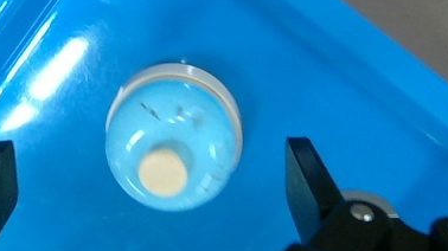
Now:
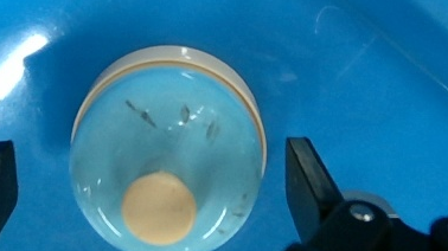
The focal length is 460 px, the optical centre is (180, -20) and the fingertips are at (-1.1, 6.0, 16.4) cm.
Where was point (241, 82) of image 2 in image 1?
[223, 88]
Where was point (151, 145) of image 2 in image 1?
[157, 132]
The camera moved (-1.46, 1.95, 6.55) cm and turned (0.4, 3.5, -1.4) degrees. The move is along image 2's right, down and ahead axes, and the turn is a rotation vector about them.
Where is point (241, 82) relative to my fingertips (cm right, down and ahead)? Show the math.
In image 1: (223, 88)
Lens distortion: small
Without the rotation = (223, 88) rotated by (-0.4, -3.5, 1.4) degrees = (192, 92)
Parallax in x = 192 - 241 = -49 px
Pixels from centre = 192 - 180 = 12 px
Depth = (focal length * move right - pixels from centre * move ahead) / parallax = (460 * (-1.46) - 12 * 6.55) / (-49) = (-671.6 - 78.6) / (-49) = -750.2 / (-49) = 15.3 cm
Right of the camera = (x - centre x) * depth / focal length = (241 - 180) * 15.3 / 460 = 2.0 cm
Down from the camera = (y - centre y) * depth / focal length = (82 - (-20)) * 15.3 / 460 = 3.4 cm
From the fingertips = (right, down, depth) - fingertips = (2.0, 3.4, 15.3) - (-1.1, 6.0, 16.4) = (3.1, -2.6, -1.1) cm
Between the fingers? no
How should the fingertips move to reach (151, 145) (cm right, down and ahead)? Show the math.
In image 1: (157, 132)
Lens distortion: small
Without the rotation = (157, 132) rotated by (-0.4, -3.5, 1.4) degrees = (125, 135)
Parallax in x = 125 - 151 = -26 px
Pixels from centre = 125 - 180 = -55 px
Depth = (focal length * move right - pixels from centre * move ahead) / parallax = (460 * (-1.46) - (-55) * 6.55) / (-26) = (-671.6 - (-360.25)) / (-26) = -311.35 / (-26) = 12.0 cm
Right of the camera = (x - centre x) * depth / focal length = (151 - 180) * 12.0 / 460 = -0.8 cm
Down from the camera = (y - centre y) * depth / focal length = (145 - (-20)) * 12.0 / 460 = 4.3 cm
From the fingertips = (right, down, depth) - fingertips = (-0.8, 4.3, 12.0) - (-1.1, 6.0, 16.4) = (0.3, -1.7, -4.4) cm
Between the fingers? no
